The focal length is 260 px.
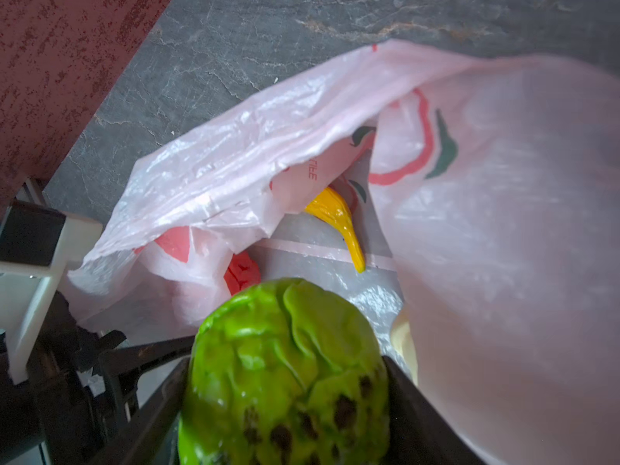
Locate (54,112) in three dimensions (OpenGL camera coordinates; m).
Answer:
(-0.400, 0.176, -0.361)

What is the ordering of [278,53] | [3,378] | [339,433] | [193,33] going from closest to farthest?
[339,433] < [3,378] < [278,53] < [193,33]

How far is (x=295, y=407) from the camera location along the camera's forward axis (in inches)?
2.64

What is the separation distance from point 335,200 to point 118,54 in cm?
43.7

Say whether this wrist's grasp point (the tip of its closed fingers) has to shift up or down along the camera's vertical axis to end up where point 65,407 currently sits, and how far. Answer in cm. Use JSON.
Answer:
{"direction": "down", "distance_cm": 4.1}

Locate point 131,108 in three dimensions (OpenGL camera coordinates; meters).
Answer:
(-0.252, 0.164, -0.338)

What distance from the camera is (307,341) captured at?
0.245ft

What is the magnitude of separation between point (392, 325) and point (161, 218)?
0.177 metres

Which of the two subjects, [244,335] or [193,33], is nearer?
[244,335]

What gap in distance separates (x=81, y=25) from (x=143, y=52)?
0.091 m

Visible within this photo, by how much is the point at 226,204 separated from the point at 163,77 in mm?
337

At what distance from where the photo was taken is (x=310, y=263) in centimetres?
24.1

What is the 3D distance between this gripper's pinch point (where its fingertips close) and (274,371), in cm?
2.9

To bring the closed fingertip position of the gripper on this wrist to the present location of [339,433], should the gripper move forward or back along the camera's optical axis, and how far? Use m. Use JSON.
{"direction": "back", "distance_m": 0.026}

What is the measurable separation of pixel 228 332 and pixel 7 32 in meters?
0.485

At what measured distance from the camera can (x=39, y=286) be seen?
13.8 centimetres

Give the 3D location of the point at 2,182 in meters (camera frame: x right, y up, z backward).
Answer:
(-0.492, 0.075, -0.363)

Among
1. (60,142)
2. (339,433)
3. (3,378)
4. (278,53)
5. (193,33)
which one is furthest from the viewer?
(60,142)

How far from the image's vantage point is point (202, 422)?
6.7 centimetres

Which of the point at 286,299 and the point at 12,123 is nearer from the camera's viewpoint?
the point at 286,299

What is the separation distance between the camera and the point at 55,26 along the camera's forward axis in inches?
12.16

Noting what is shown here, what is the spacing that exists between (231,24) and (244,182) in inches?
12.53

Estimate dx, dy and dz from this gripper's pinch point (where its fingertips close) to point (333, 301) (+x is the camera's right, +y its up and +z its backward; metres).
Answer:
(0.019, 0.027, 0.007)

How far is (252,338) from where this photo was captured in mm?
74

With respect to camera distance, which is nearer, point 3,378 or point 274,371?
point 274,371

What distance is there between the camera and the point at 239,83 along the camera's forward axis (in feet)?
0.959

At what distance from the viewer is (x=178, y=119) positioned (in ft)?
1.019
